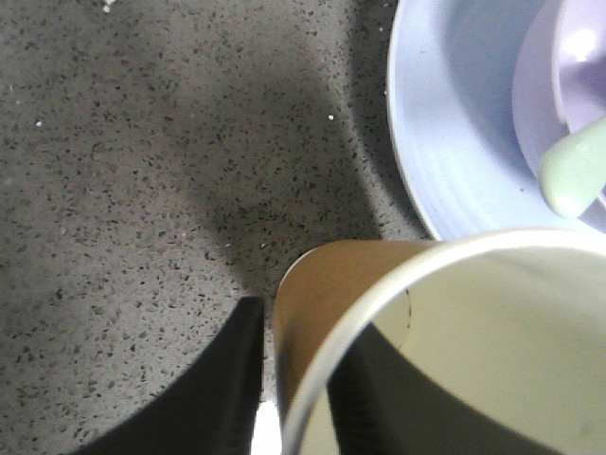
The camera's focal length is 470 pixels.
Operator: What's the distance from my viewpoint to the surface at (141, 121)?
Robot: ~7.7 in
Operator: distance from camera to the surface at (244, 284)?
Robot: ~7.8 in
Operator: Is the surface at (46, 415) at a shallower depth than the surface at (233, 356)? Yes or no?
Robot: no
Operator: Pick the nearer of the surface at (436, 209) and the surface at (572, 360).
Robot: the surface at (572, 360)
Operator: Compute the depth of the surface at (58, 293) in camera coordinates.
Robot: ~7.4 in
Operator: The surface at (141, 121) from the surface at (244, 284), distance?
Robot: ~3.2 in
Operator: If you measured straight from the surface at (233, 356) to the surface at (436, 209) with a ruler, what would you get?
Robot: ~5.1 in
